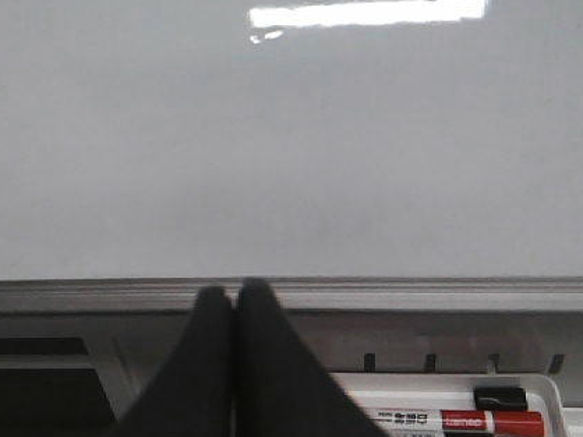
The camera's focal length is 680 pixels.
Do the fingers need to come up or go down in the wrist cam's view to aim at the white tray at pixel (546,406)? down
How far ahead of the fingertips, in the direction they point, is the white tray at pixel (546,406)? 25.9 cm
lateral offset of the white tray at pixel (546,406) from the gripper fingers? 20.4 cm right
